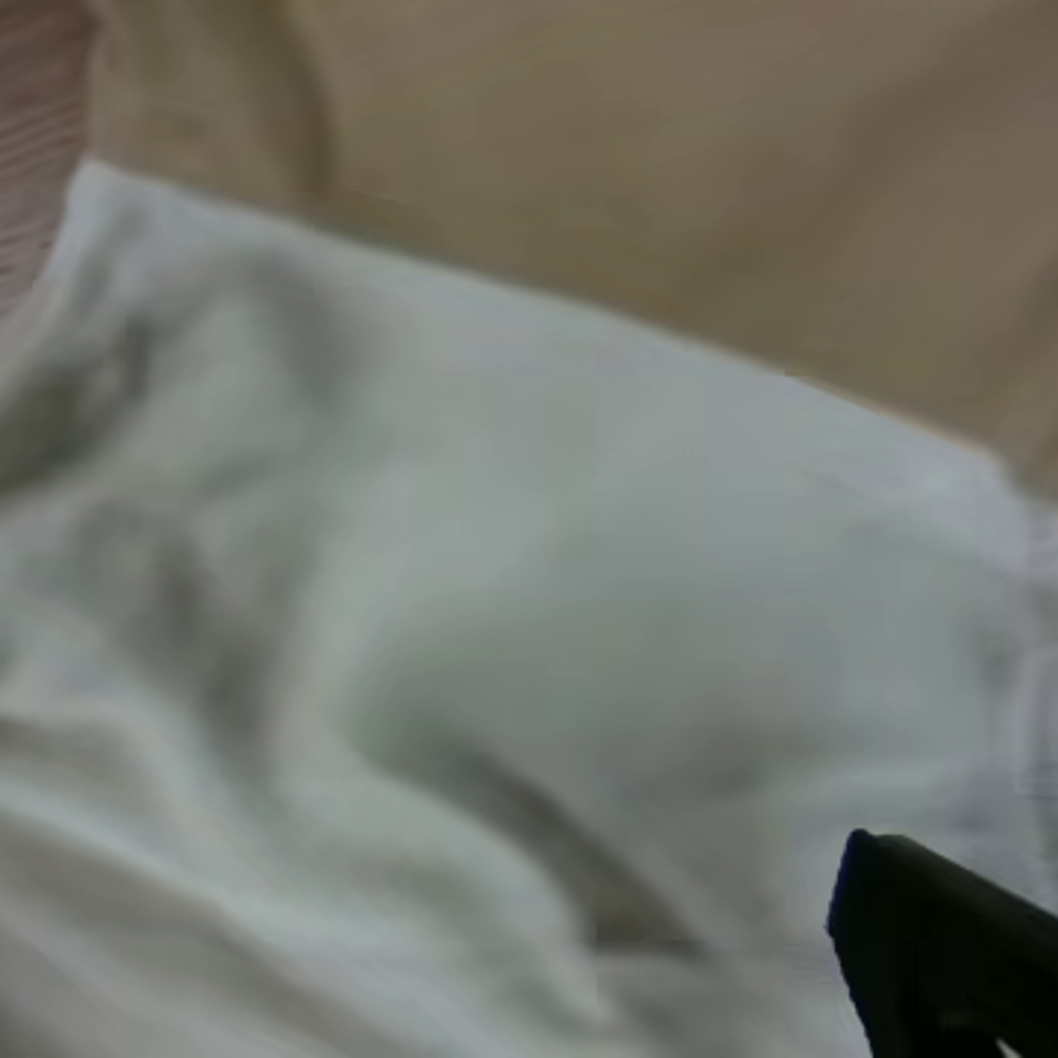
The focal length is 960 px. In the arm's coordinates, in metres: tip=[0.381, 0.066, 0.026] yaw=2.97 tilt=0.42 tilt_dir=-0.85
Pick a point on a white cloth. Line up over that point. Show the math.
White cloth: pixel (380, 630)
Where the gripper would land: (491, 736)
Gap right in the image ~ -0.017 m
Gap up in the image ~ 0.013 m
Image right, in the arm's axes = (cos(yaw), sin(yaw)) = (cos(2.97), sin(2.97)) = (-0.985, 0.171)
Image up, in the arm's axes = (-sin(yaw), cos(yaw)) = (-0.171, -0.985)
Move = gap right * image right + gap up * image up = -0.017 * (-0.985, 0.171) + 0.013 * (-0.171, -0.985) = (0.015, -0.016) m
Goal = tip + move = (0.381, 0.066) + (0.015, -0.016) = (0.396, 0.050) m
Length of the move = sqrt(0.015**2 + (-0.016)**2) = 0.022 m
Lined up before moving (within 0.02 m)? 0.022 >= 0.02, so no
